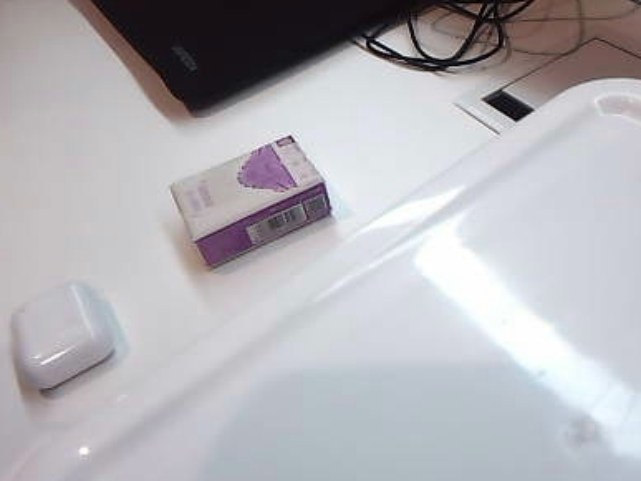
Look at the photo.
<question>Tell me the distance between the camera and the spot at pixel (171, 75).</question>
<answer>Around 54.1 centimeters.</answer>
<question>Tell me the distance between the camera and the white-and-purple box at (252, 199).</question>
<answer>Around 40.3 centimeters.</answer>
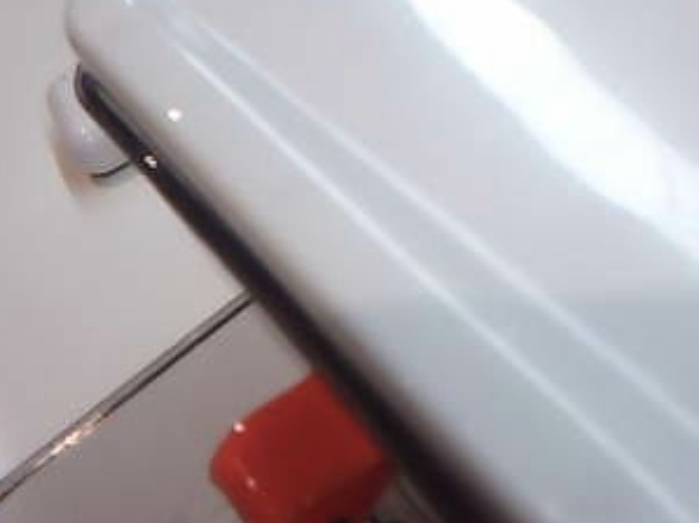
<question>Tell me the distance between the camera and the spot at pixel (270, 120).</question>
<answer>Around 11.0 centimeters.</answer>
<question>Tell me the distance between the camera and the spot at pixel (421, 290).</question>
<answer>Around 8.8 centimeters.</answer>
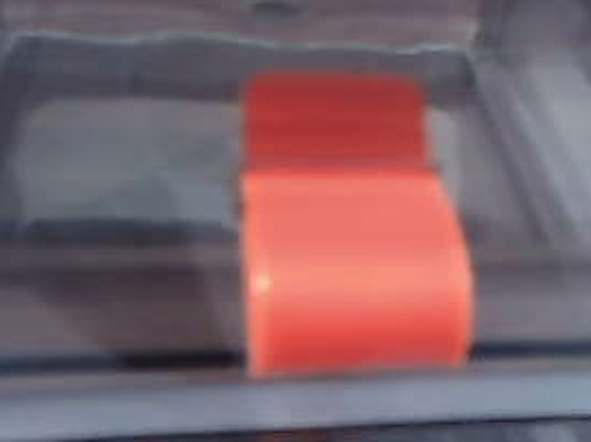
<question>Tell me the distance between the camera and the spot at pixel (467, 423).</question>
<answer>Around 10.2 centimeters.</answer>
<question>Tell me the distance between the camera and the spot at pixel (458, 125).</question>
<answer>Around 8.3 centimeters.</answer>
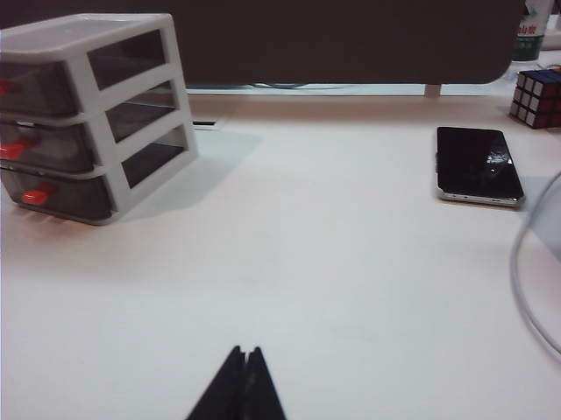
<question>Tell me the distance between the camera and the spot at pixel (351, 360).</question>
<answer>Around 24.9 centimeters.</answer>
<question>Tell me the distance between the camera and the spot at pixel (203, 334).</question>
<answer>Around 27.0 centimeters.</answer>
